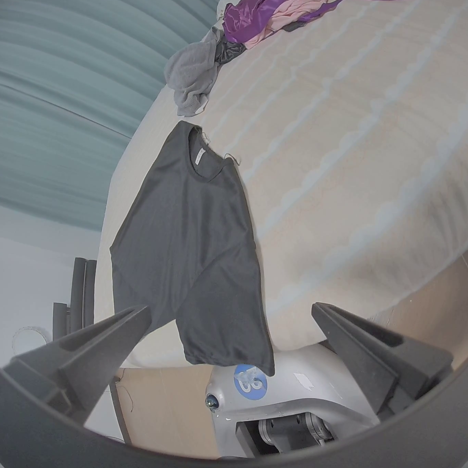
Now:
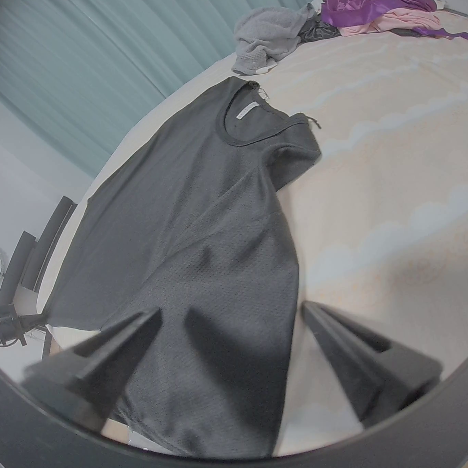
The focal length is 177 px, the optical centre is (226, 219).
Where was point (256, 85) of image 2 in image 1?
[199, 129]
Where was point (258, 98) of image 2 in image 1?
[203, 143]
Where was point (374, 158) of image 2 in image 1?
[263, 175]
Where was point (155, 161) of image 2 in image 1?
[156, 206]
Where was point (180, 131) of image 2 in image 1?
[164, 180]
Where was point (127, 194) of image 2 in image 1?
[147, 235]
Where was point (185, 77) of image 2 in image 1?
[139, 114]
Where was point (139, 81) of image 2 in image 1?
[101, 132]
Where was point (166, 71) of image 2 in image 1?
[121, 114]
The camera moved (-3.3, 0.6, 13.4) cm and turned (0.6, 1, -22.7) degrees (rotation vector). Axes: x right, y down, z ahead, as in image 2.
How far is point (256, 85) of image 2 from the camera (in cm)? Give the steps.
Same point in image 1: (199, 129)
Lens distortion: too large to triangulate
Depth by eye ≈ 24.0 cm
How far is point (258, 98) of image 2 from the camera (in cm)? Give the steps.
Same point in image 1: (203, 143)
Lens distortion: too large to triangulate
Depth by eye ≈ 21.1 cm
